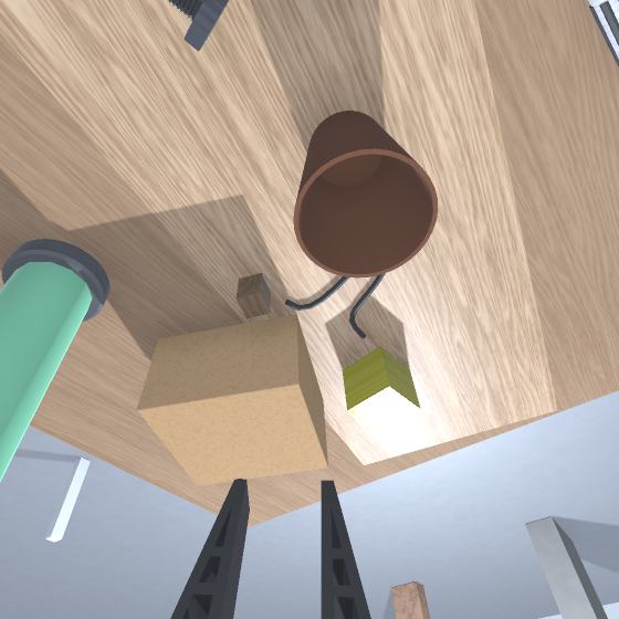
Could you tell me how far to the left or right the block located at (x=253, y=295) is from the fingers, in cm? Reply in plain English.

For the fingers to line up with the block located at (x=253, y=295), the hand should shift 5.0 cm to the left.

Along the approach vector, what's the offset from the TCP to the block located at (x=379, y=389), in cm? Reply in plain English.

To be level with the block located at (x=379, y=389), the gripper must still advance 28.4 cm.

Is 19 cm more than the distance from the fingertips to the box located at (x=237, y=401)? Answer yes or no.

No

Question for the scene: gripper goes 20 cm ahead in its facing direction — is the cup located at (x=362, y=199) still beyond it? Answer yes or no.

Yes

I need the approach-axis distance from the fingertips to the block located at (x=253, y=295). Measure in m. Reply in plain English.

Depth-wise, along the approach, the block located at (x=253, y=295) lies in front of the fingers by 0.276 m.

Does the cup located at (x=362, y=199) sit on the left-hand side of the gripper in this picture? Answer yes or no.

No

